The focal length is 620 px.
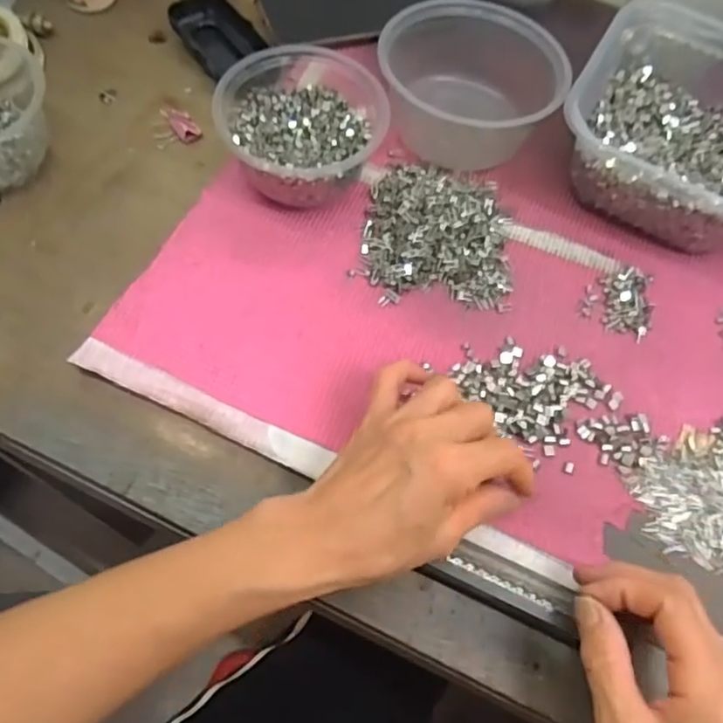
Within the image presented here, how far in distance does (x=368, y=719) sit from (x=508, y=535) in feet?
0.89

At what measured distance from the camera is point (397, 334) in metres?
0.42

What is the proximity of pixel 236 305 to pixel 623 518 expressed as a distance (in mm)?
277

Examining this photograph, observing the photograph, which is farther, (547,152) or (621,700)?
(547,152)

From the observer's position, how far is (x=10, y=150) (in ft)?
1.48

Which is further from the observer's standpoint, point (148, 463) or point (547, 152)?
point (547, 152)

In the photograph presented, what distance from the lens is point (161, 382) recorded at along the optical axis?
387mm

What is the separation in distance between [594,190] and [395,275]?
0.16 meters

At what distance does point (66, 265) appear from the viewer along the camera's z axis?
43.4cm

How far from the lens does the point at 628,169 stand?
0.42 metres

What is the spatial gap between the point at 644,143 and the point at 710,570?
0.32m

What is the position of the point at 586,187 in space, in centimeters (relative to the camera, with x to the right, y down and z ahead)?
(16.6, -12.8, 45.9)

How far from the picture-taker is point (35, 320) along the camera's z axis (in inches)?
16.30

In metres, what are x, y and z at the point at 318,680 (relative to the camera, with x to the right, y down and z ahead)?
(-0.037, 0.272, 0.531)

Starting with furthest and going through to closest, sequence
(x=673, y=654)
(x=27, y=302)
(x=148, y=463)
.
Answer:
(x=27, y=302), (x=148, y=463), (x=673, y=654)

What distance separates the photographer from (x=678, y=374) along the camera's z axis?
0.42m

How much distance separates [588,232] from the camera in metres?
0.47

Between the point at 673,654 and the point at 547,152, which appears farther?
the point at 547,152

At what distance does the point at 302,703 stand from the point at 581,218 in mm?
452

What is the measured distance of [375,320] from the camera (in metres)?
0.42

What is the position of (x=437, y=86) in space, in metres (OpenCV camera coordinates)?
(0.061, -0.221, 0.499)

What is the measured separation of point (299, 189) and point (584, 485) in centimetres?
26.5

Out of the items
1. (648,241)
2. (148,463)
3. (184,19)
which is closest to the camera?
(148,463)
